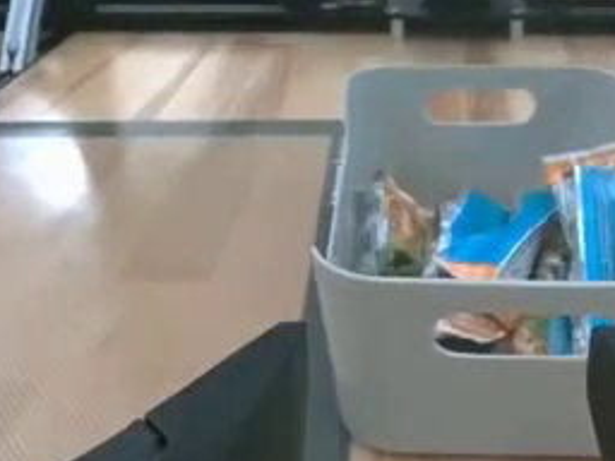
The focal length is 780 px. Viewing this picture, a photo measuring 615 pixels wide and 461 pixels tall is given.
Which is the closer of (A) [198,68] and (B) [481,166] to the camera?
(B) [481,166]

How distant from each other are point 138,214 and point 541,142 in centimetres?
22.4

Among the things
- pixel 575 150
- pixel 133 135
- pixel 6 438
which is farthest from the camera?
pixel 133 135

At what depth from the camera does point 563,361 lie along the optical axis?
0.803ft

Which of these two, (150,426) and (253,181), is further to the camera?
(253,181)

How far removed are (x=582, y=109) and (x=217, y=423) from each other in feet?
1.134

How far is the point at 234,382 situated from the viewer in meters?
0.086

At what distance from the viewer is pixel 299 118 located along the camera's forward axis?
0.555 metres

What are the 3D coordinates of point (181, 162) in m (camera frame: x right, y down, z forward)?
(-0.078, -0.044, 0.502)

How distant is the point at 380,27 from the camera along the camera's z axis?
0.725 meters

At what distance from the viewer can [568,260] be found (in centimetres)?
33.2

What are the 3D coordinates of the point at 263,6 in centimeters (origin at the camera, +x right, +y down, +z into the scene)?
(-4.1, -21.3, 74.4)

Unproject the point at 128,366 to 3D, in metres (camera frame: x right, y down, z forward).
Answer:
(-0.074, 0.057, 0.335)

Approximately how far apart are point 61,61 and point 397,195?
0.433 m

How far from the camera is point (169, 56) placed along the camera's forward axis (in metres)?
0.688

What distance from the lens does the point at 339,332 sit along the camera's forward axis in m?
0.255

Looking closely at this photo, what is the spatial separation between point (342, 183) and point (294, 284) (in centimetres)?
7.0

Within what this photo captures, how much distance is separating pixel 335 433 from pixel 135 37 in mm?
545

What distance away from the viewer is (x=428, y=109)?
0.422 m

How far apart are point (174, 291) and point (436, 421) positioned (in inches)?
6.24

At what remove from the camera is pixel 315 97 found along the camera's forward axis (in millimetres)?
586

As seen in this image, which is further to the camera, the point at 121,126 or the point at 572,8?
the point at 572,8

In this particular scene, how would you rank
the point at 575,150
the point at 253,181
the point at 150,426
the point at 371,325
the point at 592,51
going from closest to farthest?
the point at 150,426, the point at 371,325, the point at 575,150, the point at 253,181, the point at 592,51
